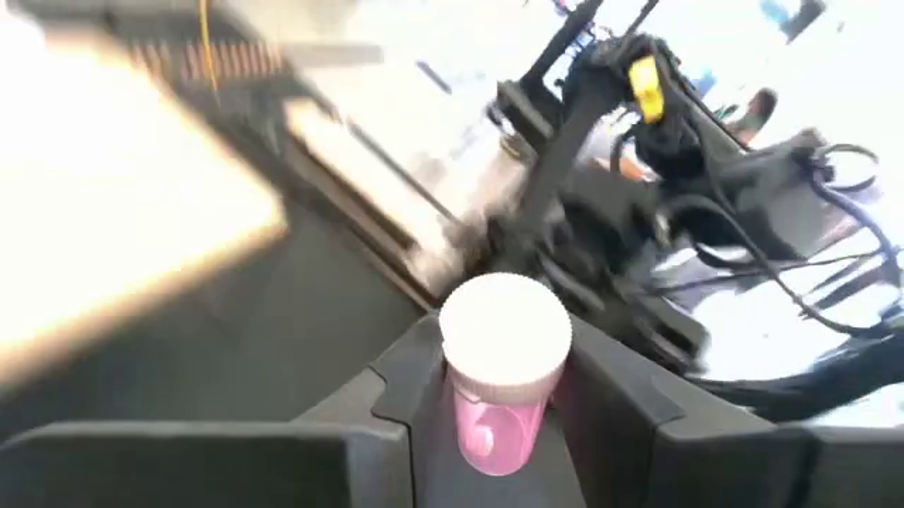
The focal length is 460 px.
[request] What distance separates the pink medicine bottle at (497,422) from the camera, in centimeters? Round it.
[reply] 9
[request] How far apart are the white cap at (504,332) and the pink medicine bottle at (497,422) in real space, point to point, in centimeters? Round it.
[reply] 2
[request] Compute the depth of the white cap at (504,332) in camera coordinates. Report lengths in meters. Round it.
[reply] 0.09
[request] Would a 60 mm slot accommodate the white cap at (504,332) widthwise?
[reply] Yes.
